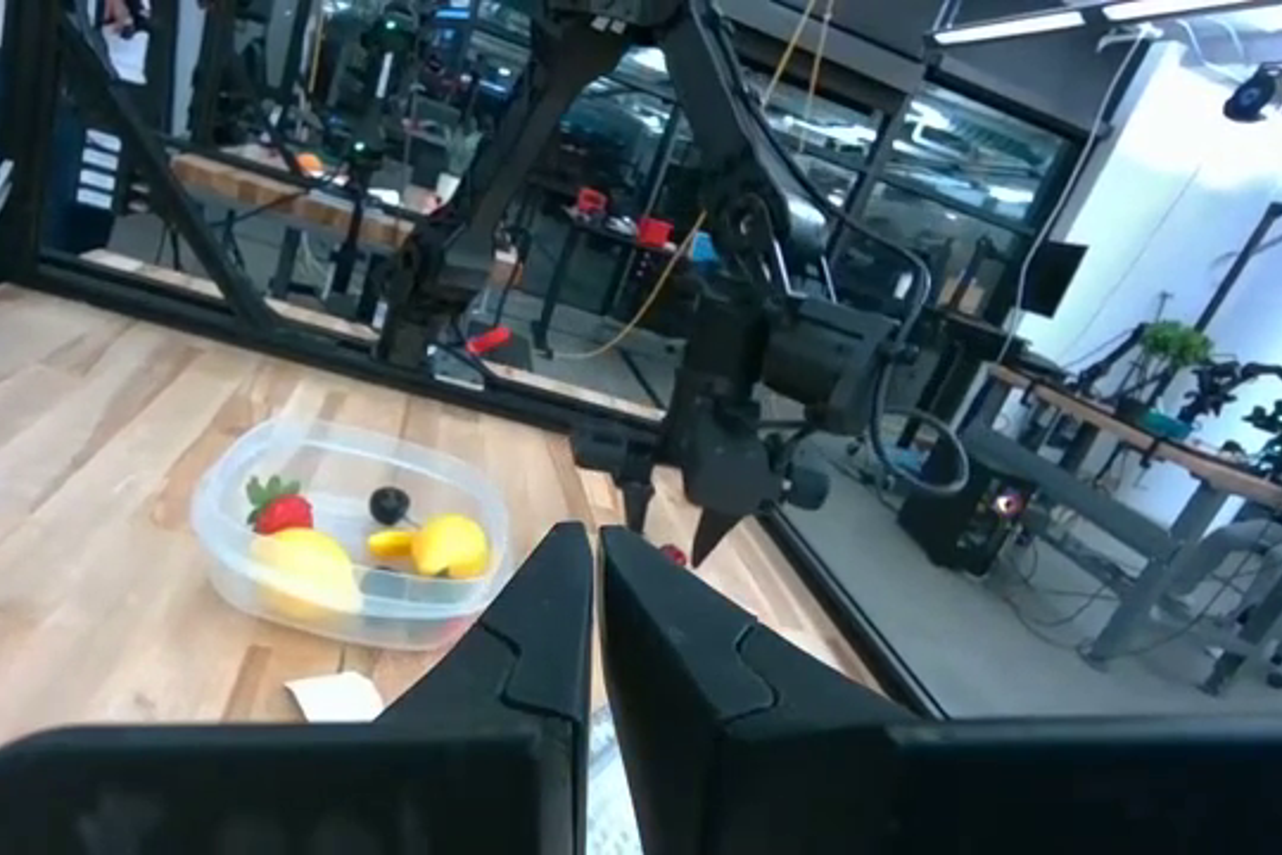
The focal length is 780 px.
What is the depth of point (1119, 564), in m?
3.154
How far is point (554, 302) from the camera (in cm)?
412.9
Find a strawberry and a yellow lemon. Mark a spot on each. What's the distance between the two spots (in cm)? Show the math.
Strawberry: pixel (281, 509), depth ≈ 41.9 cm
Yellow lemon: pixel (449, 549), depth ≈ 44.6 cm
Difference in the image plane ≈ 9.2 cm
Depth difference = 44.6 − 41.9 = 2.7 cm
Distance = √(difference in the image plane² + depth difference²) = √(9.2² + 2.7²) = 9.6 cm
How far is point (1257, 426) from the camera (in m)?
2.949
